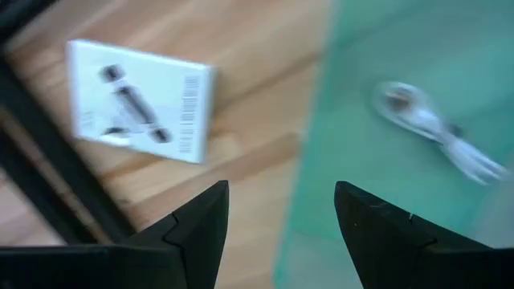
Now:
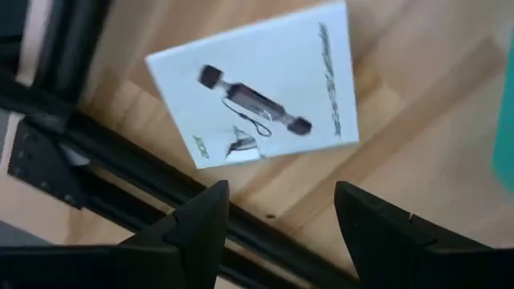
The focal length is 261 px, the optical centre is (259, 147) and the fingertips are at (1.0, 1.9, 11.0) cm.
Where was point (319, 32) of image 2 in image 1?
[184, 80]
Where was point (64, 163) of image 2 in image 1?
out of view
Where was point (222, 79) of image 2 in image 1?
[119, 80]
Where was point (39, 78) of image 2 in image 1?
out of view
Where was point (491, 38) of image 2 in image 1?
[295, 133]
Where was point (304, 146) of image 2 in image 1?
[160, 152]
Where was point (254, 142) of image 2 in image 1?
[127, 134]
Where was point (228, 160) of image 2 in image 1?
[100, 139]
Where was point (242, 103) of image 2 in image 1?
[122, 102]
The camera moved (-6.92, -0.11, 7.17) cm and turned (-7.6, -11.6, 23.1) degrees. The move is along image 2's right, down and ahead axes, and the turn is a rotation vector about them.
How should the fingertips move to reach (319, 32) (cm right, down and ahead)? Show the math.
In image 1: (184, 80)
Lens distortion: small
With the camera's turn undone = (184, 80) rotated by (7.6, 11.6, -23.1) degrees = (209, 71)
Shift in x = 209 - 319 = -110 px
Pixels from centre = 209 - 259 = -50 px
Depth = (focal length * move right - pixels from centre * move ahead) / shift = (261 * (-6.92) - (-50) * 7.17) / (-110) = (-1806.12 - (-358.5)) / (-110) = -1447.62 / (-110) = 13.2 cm
Right of the camera = (x - centre x) * depth / focal length = (319 - 259) * 13.2 / 261 = 3.0 cm
Down from the camera = (y - centre y) * depth / focal length = (32 - 147) * 13.2 / 261 = -5.8 cm
Offset = (right, down, depth) - fingertips = (3.0, -5.8, 13.2) - (1.0, 1.9, 11.0) = (2.0, -7.7, 2.2) cm
Would closing now pinch that exact spot? no
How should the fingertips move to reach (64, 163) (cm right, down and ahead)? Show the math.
In image 1: out of view, so can't triangulate
Estimated depth: about 20.1 cm
Right of the camera: about -15.2 cm
Down from the camera: about 1.3 cm
Offset = (right, down, depth) - fingertips = (-15.2, 1.3, 20.1) - (1.0, 1.9, 11.0) = (-16.2, -0.6, 9.1) cm
Would closing now pinch that exact spot? no
